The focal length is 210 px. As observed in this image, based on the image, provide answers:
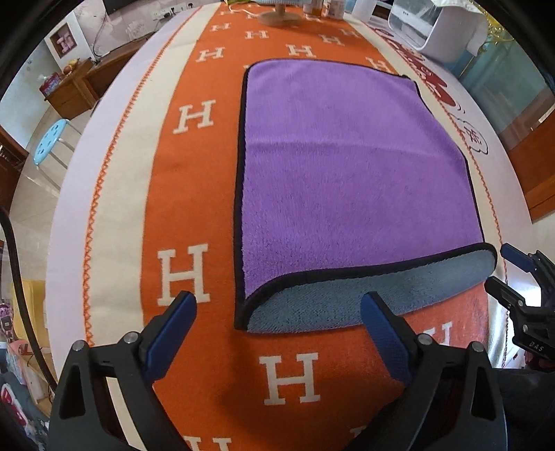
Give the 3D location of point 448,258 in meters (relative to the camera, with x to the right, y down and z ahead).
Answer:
(0.163, 0.023, 0.153)

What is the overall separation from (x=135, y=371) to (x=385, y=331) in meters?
0.102

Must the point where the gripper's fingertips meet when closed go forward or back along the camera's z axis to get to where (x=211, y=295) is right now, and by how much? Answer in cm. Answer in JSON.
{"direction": "forward", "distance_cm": 2.2}

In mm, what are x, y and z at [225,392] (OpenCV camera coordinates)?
(-40, 124, 131)

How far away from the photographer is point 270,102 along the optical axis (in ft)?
0.670

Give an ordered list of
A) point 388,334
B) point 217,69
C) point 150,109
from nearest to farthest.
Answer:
point 388,334 < point 150,109 < point 217,69

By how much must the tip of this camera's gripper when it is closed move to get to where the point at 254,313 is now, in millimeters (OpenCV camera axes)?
(-14, 16, 1)

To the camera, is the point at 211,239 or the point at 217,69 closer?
the point at 211,239

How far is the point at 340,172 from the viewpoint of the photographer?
182mm

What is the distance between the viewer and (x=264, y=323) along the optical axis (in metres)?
0.133

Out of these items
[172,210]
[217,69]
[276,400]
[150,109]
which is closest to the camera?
[276,400]

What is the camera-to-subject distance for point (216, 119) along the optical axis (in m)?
0.200

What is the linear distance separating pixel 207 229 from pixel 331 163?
0.124 meters

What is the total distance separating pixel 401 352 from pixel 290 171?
0.158 m

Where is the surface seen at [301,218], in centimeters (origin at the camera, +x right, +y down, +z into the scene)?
(2.0, -1.3, 16.8)

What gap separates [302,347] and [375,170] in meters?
0.172

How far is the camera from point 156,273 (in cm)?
15.4

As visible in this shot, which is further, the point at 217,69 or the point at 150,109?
the point at 217,69

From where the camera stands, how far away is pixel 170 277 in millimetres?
154

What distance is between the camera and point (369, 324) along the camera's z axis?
0.099 meters

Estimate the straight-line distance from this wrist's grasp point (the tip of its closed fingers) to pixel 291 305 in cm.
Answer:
1.7

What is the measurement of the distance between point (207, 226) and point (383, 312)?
0.462 ft

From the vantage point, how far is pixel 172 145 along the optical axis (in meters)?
0.189

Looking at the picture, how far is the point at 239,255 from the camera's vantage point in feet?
0.520

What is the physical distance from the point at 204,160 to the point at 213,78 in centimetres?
15.0

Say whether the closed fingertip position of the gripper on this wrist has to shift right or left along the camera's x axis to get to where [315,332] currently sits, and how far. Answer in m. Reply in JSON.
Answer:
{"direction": "right", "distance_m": 0.030}

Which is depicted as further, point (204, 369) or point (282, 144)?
point (282, 144)
